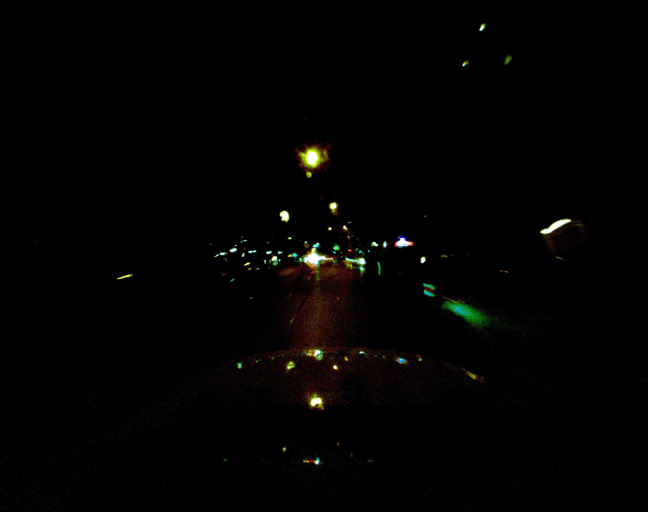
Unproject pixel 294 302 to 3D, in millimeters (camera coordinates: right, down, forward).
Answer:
(-932, 1483, 7994)

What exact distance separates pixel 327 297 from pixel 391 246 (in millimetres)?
25873

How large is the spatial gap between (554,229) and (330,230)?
141 ft

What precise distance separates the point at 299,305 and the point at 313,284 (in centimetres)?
563

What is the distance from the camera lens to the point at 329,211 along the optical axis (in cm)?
4658

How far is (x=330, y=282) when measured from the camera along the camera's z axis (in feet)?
44.6

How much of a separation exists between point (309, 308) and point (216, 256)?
28.2m

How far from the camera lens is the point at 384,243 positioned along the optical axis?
40042 mm

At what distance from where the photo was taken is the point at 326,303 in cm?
785

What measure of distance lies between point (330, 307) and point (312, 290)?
11.8ft

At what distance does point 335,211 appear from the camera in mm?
40850

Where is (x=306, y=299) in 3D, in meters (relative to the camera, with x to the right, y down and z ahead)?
(-0.58, 1.47, 8.49)

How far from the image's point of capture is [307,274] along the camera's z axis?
1938 centimetres

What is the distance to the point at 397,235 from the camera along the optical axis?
32815 millimetres

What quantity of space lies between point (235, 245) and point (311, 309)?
57799 millimetres

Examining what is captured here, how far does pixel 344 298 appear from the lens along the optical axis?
8.54 meters

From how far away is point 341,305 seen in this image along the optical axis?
7.39 metres

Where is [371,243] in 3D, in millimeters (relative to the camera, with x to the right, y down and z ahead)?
(8083, -2075, 42075)
